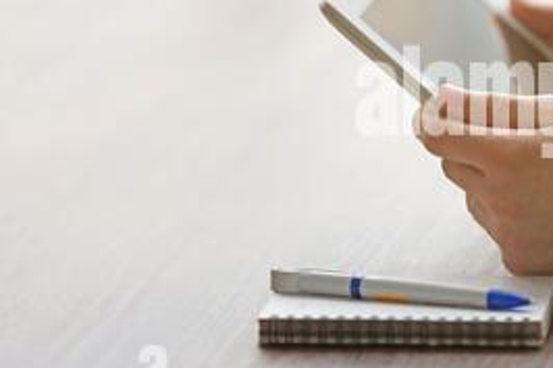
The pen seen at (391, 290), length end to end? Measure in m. 0.13 meters
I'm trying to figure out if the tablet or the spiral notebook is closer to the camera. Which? the spiral notebook
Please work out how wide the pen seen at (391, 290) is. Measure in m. 0.01 meters
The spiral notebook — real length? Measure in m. 0.14 meters
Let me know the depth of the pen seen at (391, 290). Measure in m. 1.31 meters
